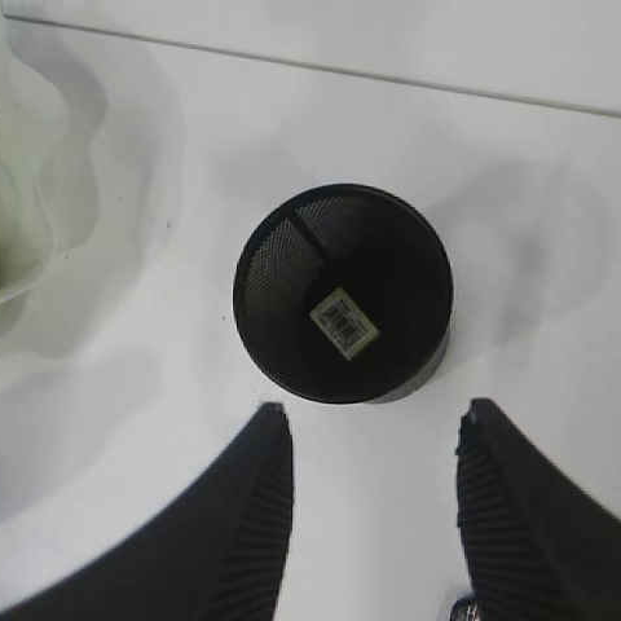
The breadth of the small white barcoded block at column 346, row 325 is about 2.3 cm.
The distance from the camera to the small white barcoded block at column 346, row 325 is 32.7 cm.
